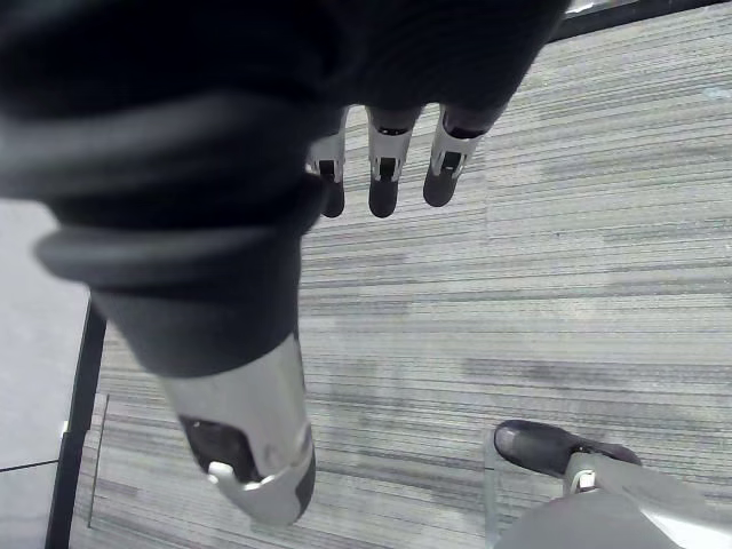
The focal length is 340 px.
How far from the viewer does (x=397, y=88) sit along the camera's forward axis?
6.1 cm

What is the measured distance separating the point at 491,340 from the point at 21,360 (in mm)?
1024

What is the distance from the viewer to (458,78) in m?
0.06

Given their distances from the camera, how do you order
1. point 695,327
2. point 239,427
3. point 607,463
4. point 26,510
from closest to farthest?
point 239,427
point 607,463
point 695,327
point 26,510

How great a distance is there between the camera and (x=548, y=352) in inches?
21.65

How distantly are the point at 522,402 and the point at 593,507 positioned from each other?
0.34 metres

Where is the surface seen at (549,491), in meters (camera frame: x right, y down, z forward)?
(0.285, 0.302, 0.508)

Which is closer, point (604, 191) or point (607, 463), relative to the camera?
point (607, 463)

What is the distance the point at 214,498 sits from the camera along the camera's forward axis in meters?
0.71

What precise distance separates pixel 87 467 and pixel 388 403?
838mm

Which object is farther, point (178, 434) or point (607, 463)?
point (178, 434)

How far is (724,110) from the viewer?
1.704 ft

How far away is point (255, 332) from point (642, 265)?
0.65m

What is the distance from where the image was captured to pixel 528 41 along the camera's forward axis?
0.06 m

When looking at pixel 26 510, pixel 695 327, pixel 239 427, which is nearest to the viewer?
pixel 239 427

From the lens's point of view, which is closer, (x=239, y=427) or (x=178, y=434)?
(x=239, y=427)

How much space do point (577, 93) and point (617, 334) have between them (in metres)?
0.43

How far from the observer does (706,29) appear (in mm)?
549

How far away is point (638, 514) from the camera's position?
0.726 feet

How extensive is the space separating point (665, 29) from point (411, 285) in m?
0.62

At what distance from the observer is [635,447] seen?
0.49 meters

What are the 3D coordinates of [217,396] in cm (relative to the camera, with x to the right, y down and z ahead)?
(-2.6, 2.1, 6.5)

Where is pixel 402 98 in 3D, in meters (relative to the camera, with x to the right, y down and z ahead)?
(0.008, -0.036, 0.065)
